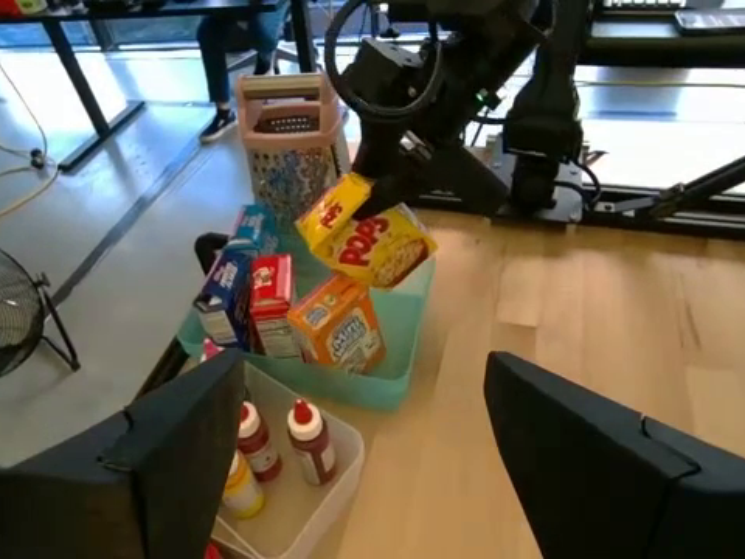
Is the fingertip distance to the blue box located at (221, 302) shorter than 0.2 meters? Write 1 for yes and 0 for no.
0

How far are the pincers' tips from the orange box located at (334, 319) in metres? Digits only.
0.356

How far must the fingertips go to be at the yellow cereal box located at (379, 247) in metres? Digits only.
0.363

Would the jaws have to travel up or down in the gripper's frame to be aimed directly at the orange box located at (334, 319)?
down

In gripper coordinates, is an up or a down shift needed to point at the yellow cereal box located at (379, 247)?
down

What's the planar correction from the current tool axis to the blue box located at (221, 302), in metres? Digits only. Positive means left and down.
[0.103, 0.125]

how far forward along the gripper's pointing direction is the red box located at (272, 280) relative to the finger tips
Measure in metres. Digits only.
0.370

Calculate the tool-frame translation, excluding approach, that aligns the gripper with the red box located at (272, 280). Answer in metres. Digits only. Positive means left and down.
[0.055, 0.109]

